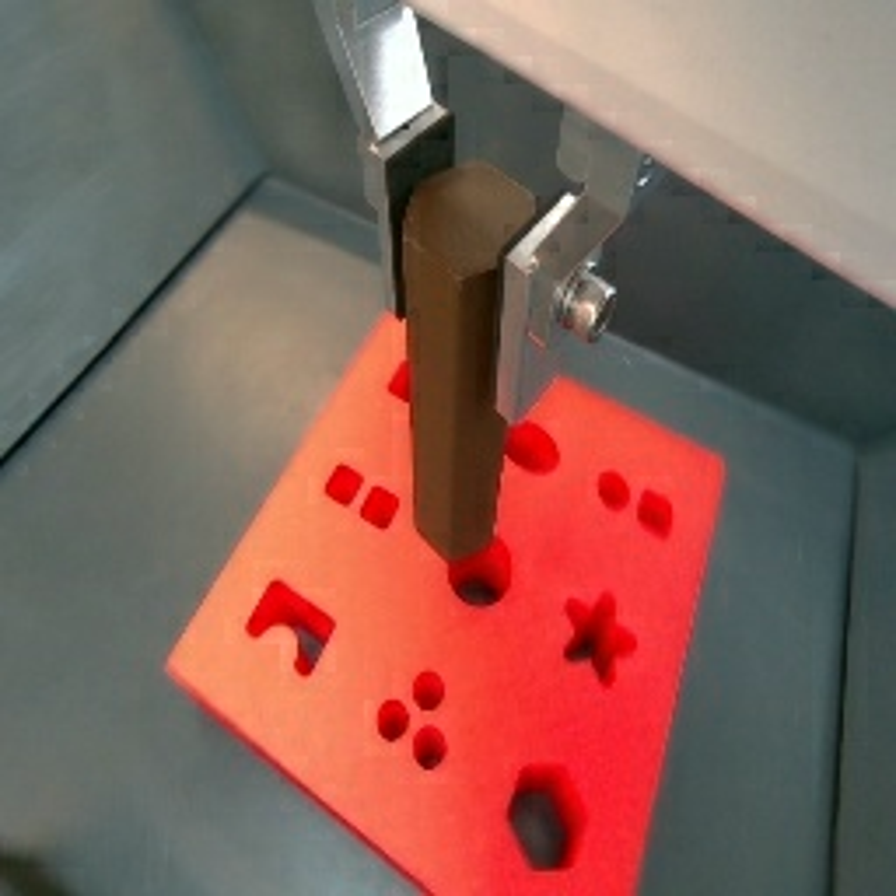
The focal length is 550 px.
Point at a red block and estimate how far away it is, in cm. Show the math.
Location: (498, 719)
Endpoints: (257, 515), (670, 722)
Size in pixels = √((670 - 257)² + (722 - 515)²) = 462 px
Real size ≈ 23.2 cm
Depth = focal length × real size / size in pixels = 550 × 23.2 / 462 = 27.6 cm
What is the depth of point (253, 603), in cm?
28.9
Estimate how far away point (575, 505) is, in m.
0.315
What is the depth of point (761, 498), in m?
0.376
